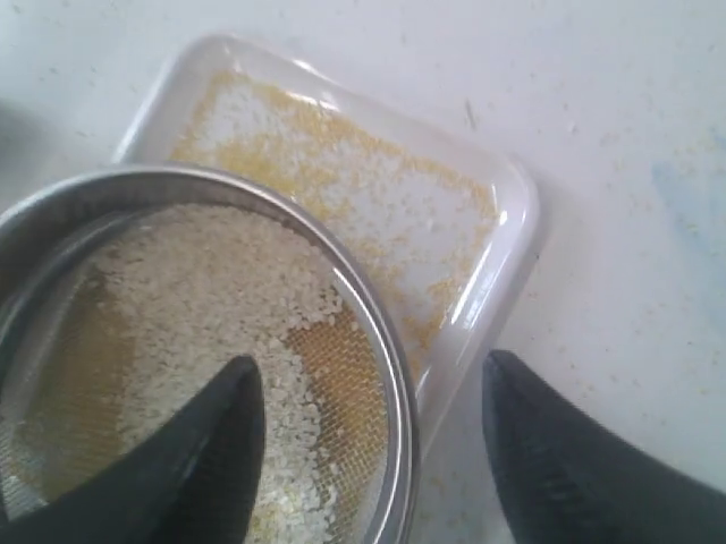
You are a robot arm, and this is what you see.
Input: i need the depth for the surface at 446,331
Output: I'd say 24.7cm.
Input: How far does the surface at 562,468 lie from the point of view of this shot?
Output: About 7.4cm.
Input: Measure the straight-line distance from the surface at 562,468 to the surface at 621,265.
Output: ~19.3cm
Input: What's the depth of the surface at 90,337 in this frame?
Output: Around 25.5cm.
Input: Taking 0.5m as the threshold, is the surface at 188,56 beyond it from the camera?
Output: no
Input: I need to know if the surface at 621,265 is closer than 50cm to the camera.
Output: yes
